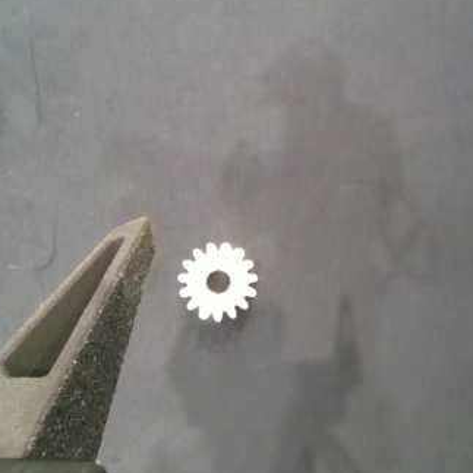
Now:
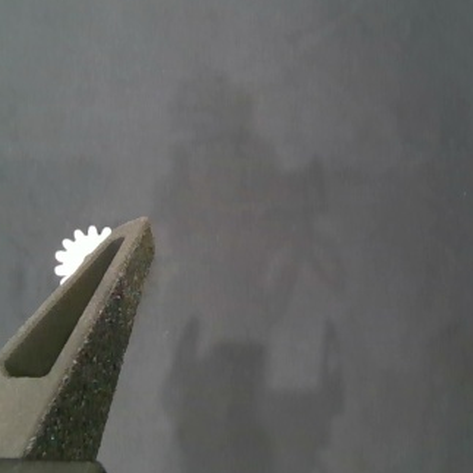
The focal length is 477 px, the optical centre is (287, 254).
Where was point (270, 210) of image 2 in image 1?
[400, 270]
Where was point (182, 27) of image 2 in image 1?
[368, 53]
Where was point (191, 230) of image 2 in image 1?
[316, 268]
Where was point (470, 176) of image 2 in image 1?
out of view
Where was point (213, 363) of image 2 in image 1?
[298, 409]
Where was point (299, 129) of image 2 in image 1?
[455, 194]
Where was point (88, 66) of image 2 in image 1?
[264, 70]
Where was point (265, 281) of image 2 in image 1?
[374, 342]
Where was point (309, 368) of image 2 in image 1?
[391, 444]
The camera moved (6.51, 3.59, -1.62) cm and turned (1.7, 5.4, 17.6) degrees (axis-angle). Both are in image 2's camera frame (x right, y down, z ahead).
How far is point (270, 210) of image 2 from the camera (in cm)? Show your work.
Same point in image 1: (400, 270)
Lens distortion: small
Without the rotation = (400, 270) rotated by (-1.7, -5.4, -17.6) degrees = (356, 256)
Disparity in x = 356 - 270 = 86 px
Pixels from centre = 356 - 287 = 69 px
Depth = (focal length * move right - pixels from centre * move ahead) / disparity = (477 * 6.51 - 69 * (-1.62)) / 86 = (3105.27 - (-111.78)) / 86 = 3217.05 / 86 = 37.4 cm
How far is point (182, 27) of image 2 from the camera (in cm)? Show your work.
Same point in image 1: (368, 53)
Lens distortion: small
Without the rotation = (368, 53) rotated by (-1.7, -5.4, -17.6) degrees = (261, 62)
Disparity in x = 261 - 182 = 79 px
Pixels from centre = 261 - 287 = -26 px
Depth = (focal length * move right - pixels from centre * move ahead) / disparity = (477 * 6.51 - (-26) * (-1.62)) / 79 = (3105.27 - 42.12) / 79 = 3063.15 / 79 = 38.8 cm
